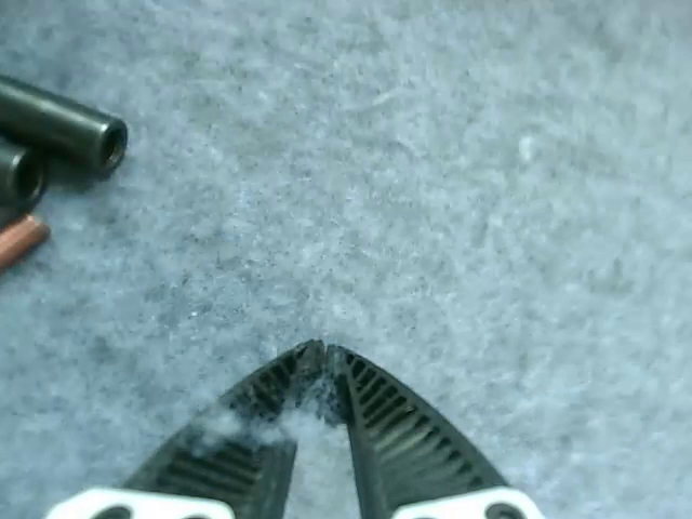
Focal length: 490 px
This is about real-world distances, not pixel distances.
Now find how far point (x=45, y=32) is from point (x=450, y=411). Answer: 17.3 cm.
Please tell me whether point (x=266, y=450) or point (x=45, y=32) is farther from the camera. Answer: Point (x=45, y=32).
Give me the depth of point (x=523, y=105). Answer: 17.7 cm.
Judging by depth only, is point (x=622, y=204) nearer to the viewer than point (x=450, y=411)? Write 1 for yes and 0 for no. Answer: 0
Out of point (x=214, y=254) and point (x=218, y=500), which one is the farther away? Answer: Point (x=214, y=254).
